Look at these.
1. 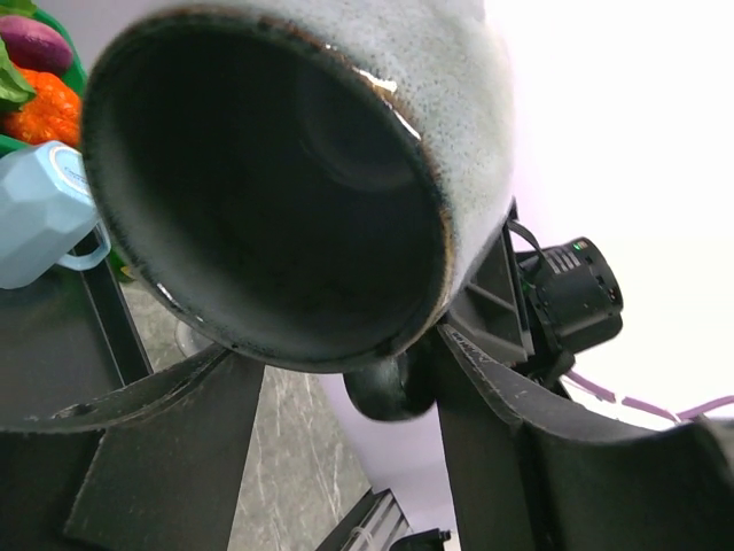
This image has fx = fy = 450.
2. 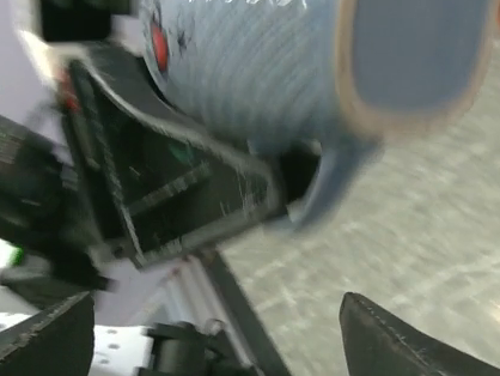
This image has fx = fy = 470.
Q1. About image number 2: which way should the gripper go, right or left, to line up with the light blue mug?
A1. right

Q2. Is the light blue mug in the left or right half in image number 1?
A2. left

